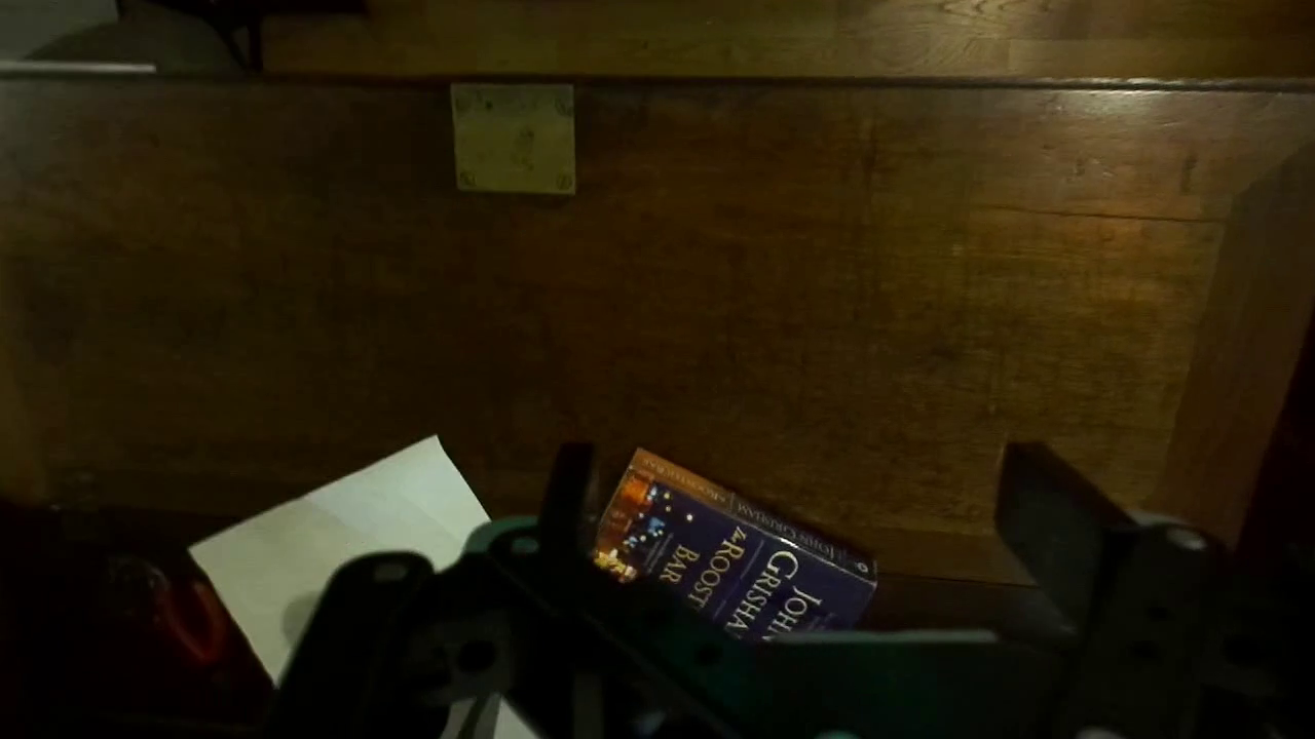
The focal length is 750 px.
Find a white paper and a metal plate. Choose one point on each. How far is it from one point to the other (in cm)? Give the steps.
White paper: at (399, 506), depth ≈ 57.7 cm
Metal plate: at (514, 119), depth ≈ 47.6 cm
Offset in the image plane ≈ 28.4 cm
Depth offset = 57.7 - 47.6 = 10.1 cm
Total distance = √(offset in the image plane² + depth offset²) = √(28.4² + 10.1²) = 30.1 cm
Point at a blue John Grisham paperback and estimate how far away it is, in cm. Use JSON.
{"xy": [774, 583], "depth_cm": 52.4}
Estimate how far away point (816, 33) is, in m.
1.255
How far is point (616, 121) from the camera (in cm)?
46.9
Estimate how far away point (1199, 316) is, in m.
0.460
